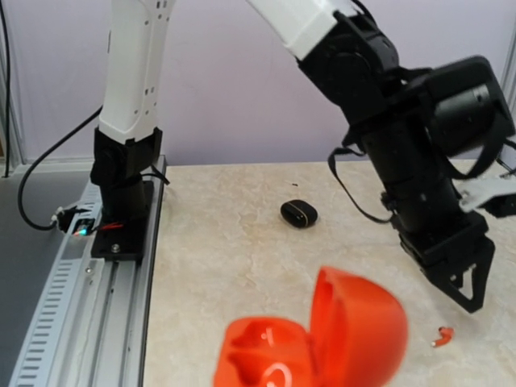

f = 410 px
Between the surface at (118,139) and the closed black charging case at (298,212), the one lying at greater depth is the closed black charging case at (298,212).
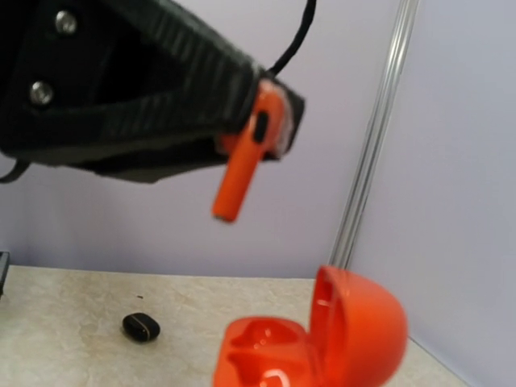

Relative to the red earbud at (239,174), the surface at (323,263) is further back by 92.6 cm.
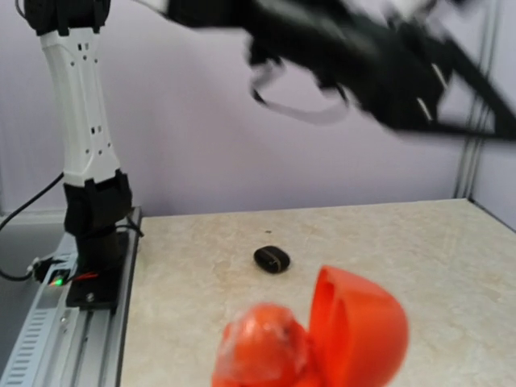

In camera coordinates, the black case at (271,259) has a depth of 60.0 cm.
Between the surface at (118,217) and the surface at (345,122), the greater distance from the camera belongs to the surface at (345,122).
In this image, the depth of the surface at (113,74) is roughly 70.0 cm.
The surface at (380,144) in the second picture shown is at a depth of 93.3 cm.
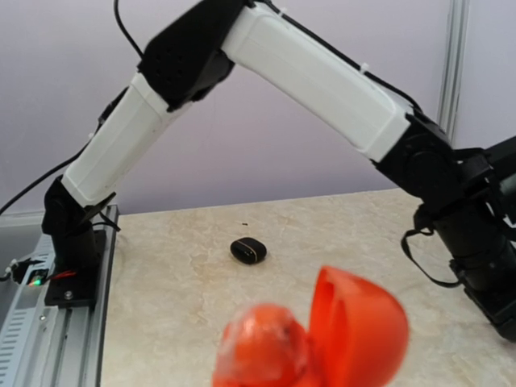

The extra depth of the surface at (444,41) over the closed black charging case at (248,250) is 22.7 cm.
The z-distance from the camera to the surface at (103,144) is 45.5 cm.
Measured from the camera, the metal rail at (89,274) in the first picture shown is 48.6 cm away.
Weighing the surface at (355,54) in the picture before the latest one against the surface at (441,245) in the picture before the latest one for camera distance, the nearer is the surface at (355,54) in the picture before the latest one.
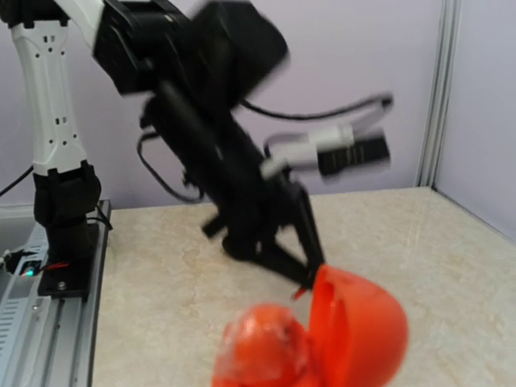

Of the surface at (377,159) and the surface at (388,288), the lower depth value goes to the surface at (377,159).
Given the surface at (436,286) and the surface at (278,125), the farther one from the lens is the surface at (278,125).
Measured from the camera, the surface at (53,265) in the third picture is 59.6 cm away.
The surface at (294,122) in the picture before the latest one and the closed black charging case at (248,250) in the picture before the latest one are 32.7 cm apart.
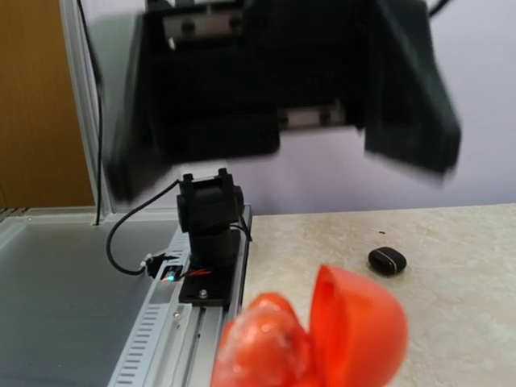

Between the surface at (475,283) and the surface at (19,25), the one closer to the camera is the surface at (475,283).
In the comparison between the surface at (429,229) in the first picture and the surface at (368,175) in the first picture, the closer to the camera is the surface at (429,229) in the first picture.
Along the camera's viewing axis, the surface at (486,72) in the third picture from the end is 76.3 cm out.
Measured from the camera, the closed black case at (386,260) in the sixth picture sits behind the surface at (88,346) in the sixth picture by 10.2 cm.
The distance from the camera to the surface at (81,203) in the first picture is 63.3 cm.
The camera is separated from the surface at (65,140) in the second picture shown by 10.0 cm.
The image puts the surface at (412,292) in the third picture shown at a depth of 55.7 cm.
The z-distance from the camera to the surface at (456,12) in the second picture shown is 75.8 cm.
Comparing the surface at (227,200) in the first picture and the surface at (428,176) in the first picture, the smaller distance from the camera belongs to the surface at (428,176) in the first picture.
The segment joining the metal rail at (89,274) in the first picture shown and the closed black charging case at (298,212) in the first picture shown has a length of 29.8 cm.
